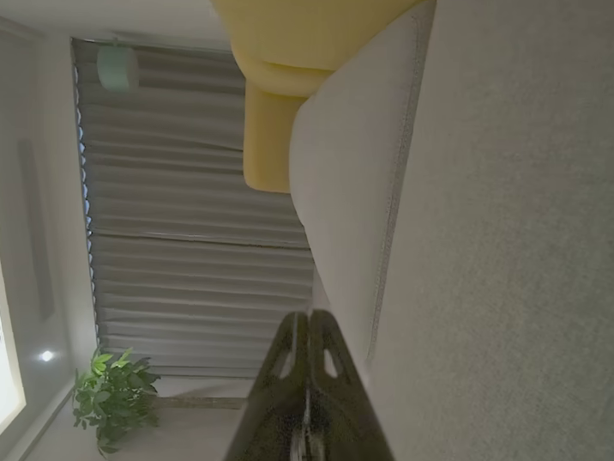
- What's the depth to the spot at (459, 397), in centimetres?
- Approximately 23.4 cm.
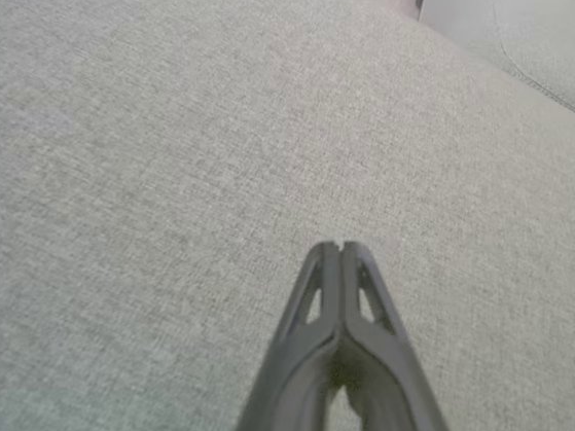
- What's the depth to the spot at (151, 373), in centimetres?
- Approximately 13.2 cm.
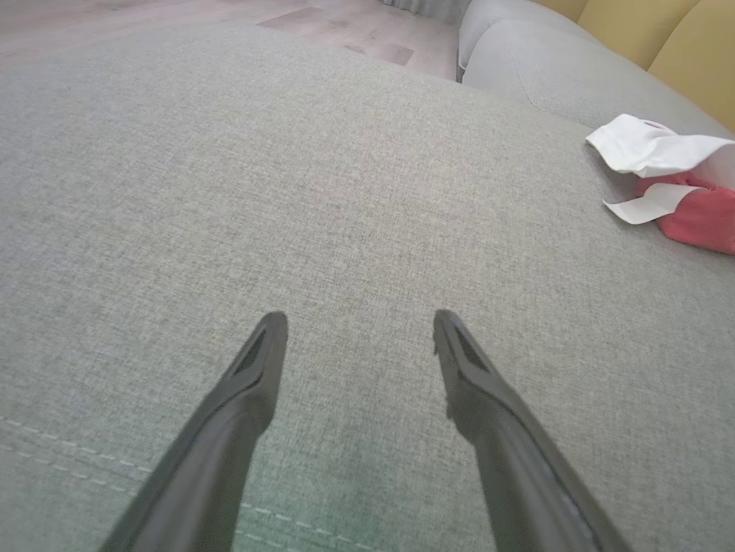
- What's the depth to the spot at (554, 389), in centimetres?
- Approximately 14.9 cm.
